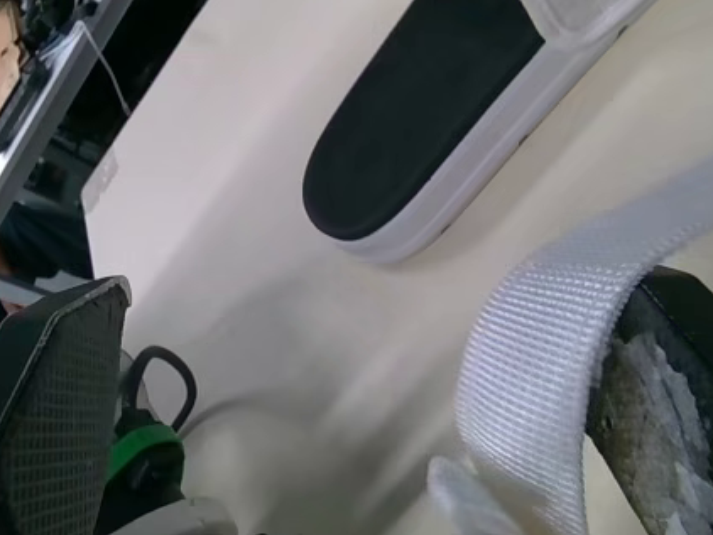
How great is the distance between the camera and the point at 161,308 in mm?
375

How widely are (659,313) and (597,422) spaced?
0.02 meters

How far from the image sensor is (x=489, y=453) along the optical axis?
8.7 centimetres

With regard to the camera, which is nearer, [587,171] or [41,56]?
[587,171]

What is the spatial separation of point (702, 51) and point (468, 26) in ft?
0.25

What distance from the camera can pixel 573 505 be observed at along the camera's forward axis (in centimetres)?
7.7

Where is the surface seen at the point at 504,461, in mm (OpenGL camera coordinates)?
(18, -24, -85)

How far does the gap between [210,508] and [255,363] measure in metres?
0.09

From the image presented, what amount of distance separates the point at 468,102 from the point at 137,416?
155 millimetres

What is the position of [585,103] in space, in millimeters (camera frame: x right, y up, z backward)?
(72, 52, -211)

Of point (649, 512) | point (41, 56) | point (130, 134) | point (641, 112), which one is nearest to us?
point (649, 512)

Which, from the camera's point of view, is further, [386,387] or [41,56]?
[41,56]

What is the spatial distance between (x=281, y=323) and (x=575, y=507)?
0.711 feet

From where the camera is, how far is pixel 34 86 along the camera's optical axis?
44.46 inches

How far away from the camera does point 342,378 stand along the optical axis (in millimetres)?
248

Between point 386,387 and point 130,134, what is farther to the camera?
point 130,134

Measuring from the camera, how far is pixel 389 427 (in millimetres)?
224

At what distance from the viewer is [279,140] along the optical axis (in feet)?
1.13

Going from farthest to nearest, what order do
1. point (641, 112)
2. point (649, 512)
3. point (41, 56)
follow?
point (41, 56), point (641, 112), point (649, 512)

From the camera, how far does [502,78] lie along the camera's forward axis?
0.21 m

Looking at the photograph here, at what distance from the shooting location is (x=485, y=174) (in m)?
0.22

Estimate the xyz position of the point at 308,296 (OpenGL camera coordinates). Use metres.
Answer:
(-0.021, -0.012, -0.278)

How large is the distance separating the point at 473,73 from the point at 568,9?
0.140 feet
